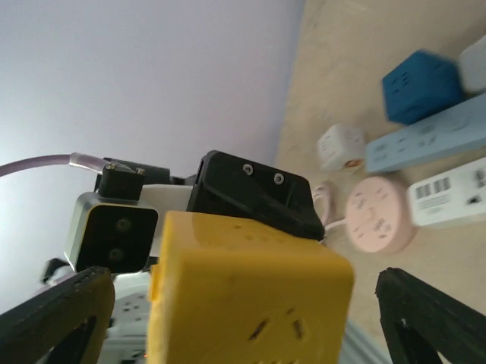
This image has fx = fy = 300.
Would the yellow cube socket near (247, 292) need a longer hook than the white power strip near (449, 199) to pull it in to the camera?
no
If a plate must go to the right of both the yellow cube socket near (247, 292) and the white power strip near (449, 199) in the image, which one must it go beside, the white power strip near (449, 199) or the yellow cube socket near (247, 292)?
the white power strip
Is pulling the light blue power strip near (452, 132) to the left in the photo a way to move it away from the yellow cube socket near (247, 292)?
no
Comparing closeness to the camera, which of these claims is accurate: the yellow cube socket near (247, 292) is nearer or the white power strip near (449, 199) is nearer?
the yellow cube socket is nearer
